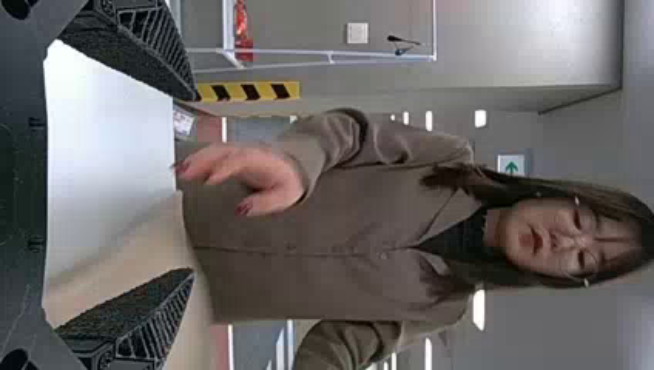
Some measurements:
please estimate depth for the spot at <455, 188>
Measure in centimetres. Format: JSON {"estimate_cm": 62.7}
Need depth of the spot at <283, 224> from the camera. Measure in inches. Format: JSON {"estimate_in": 23.3}
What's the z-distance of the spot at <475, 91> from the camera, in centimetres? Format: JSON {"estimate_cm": 207.6}
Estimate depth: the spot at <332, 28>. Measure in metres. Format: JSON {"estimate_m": 2.012}
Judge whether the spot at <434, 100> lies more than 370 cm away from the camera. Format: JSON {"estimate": false}
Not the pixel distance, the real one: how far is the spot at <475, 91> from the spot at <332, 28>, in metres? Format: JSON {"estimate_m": 0.970}
